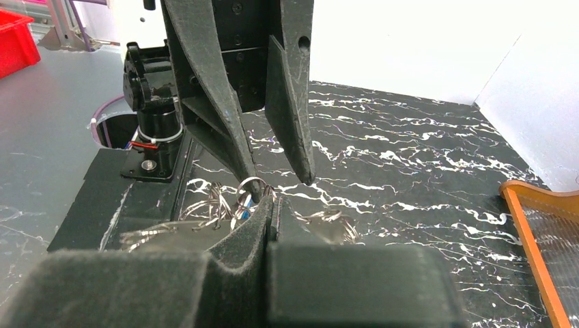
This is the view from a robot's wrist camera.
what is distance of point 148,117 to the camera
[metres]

0.420 m.

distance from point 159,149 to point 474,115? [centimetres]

76.3 cm.

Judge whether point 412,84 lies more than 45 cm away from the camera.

Yes.

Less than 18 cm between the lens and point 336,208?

No.

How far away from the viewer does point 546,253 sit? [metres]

0.466 m.

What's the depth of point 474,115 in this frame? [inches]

30.4 in.

